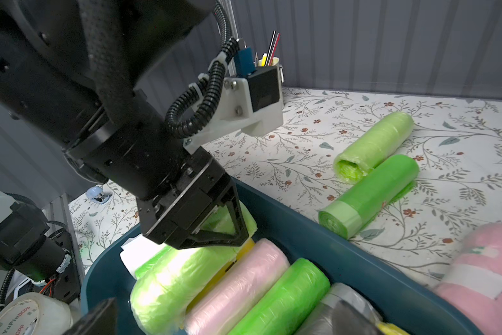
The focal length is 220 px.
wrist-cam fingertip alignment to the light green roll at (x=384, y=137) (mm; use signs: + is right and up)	[241, 6]
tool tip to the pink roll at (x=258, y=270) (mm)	151
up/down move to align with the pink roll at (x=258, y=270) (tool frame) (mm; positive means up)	-93
